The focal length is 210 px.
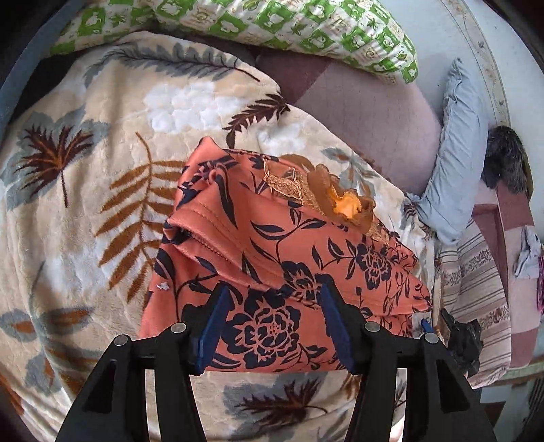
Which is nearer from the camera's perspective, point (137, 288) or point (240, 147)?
point (137, 288)

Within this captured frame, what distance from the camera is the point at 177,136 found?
7.49 inches

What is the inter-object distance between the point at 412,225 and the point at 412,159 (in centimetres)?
16.8

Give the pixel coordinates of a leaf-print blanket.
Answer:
(85, 190)

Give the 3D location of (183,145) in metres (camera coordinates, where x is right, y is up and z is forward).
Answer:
(-0.094, 0.092, 0.193)

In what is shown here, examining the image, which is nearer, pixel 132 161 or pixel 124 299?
pixel 124 299

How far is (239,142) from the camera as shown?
0.756 feet

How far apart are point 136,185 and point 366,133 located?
1.330 ft

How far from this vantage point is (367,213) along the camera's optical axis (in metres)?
0.321

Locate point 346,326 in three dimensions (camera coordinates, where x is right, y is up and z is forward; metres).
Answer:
(0.029, -0.037, 0.076)

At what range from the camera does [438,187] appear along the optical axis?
0.420 m

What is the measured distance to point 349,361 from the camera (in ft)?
0.208

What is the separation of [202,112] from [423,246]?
638mm

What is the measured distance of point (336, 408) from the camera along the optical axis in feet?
0.705

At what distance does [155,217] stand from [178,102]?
13.6 centimetres

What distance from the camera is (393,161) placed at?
424 millimetres

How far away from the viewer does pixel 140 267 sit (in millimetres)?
151

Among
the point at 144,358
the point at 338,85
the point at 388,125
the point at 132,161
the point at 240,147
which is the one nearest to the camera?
the point at 144,358
